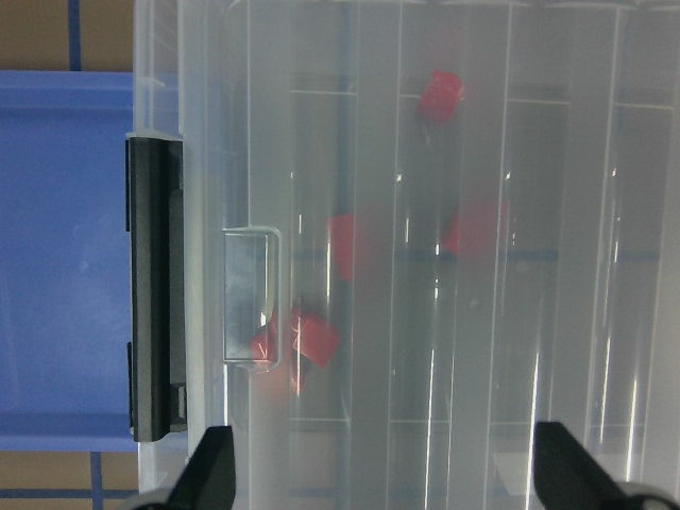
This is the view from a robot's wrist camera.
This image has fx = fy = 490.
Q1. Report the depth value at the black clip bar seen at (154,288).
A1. 28.0 centimetres.

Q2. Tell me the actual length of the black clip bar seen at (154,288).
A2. 17.6 centimetres.

